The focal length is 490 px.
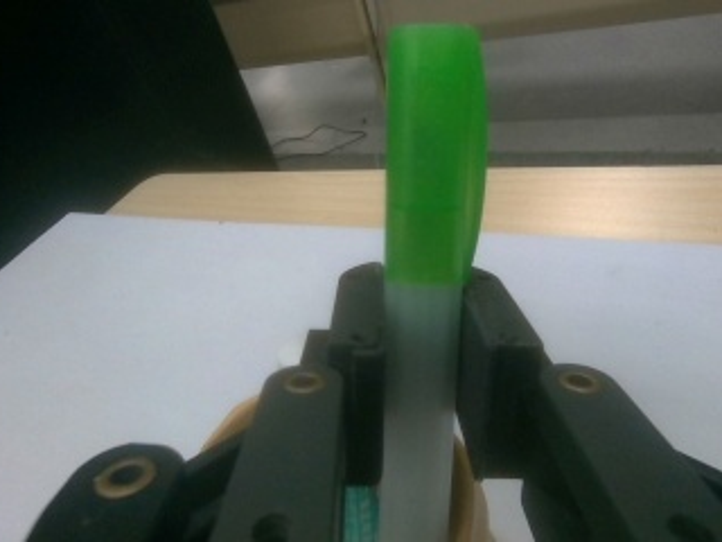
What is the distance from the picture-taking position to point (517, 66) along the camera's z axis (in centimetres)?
204.0

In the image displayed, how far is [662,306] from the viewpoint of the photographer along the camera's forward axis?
0.217 meters

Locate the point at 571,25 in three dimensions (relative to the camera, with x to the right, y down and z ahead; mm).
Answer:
(575, -666, 1314)

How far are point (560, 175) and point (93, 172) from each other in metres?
0.980

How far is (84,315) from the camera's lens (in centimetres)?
33.9

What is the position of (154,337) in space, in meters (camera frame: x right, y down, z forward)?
(-0.125, 0.041, 0.301)

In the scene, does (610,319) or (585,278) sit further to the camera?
(585,278)

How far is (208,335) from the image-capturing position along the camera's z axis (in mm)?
288

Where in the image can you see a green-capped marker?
(434, 170)

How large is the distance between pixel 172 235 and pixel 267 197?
0.282 ft

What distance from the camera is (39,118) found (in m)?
0.941

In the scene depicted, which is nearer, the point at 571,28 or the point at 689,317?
the point at 689,317

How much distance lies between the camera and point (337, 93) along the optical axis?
2.289m

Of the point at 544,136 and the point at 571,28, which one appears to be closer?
the point at 571,28

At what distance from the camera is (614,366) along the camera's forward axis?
202 mm

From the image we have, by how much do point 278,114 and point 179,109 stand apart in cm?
120.4

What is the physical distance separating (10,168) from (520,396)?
107.1cm

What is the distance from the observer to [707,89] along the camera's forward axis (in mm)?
1566
